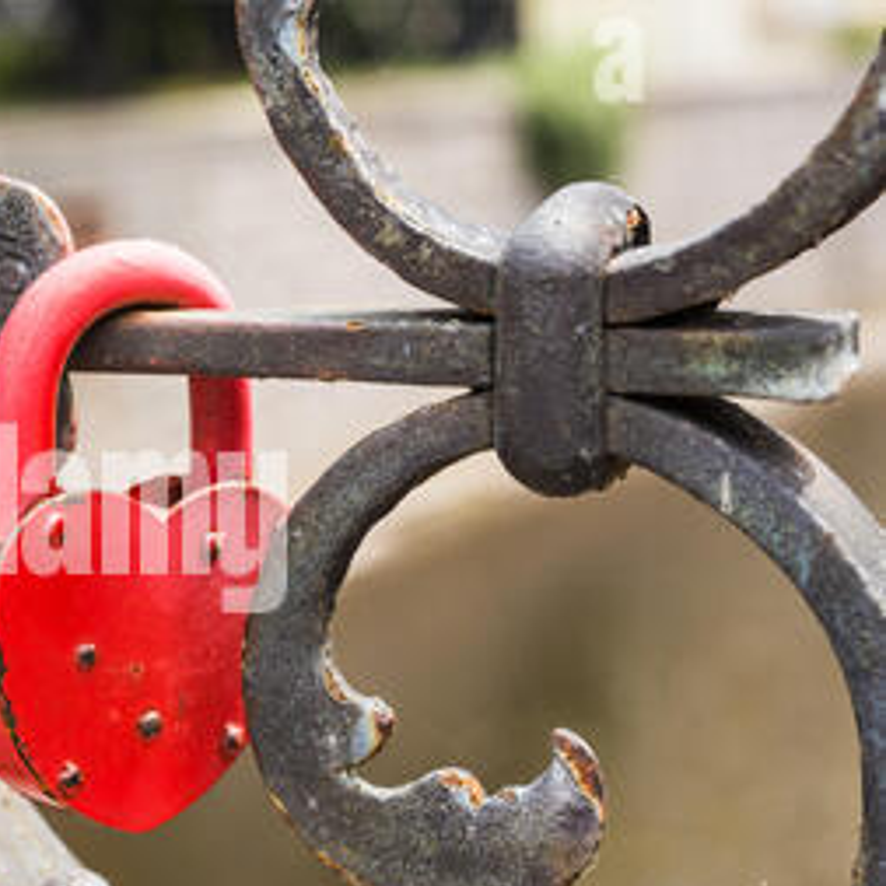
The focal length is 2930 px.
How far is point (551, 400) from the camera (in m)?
0.47
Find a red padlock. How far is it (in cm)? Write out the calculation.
Position in the image: (103, 572)
Opposite edges: (103, 817), (117, 243)
Apparent size = sqrt((117 - 103)**2 + (817 - 243)**2) = 574 px
Physical size ~ 10.3 cm
Distance from the camera = focal length * physical size / apparent size = 2930 * 10.3 / 574 = 52.6 cm
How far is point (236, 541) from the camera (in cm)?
52.9
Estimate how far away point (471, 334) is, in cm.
48.3
